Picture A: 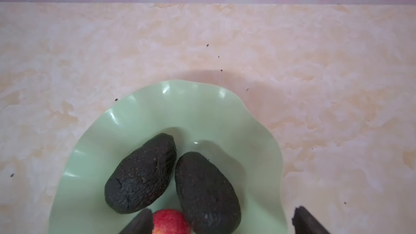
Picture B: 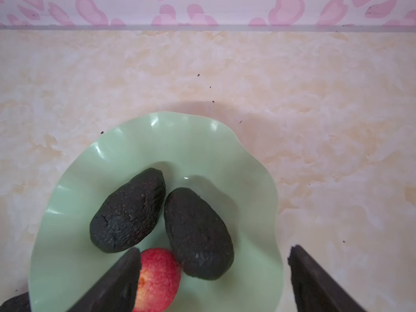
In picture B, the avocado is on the left.
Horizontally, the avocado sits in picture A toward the left.
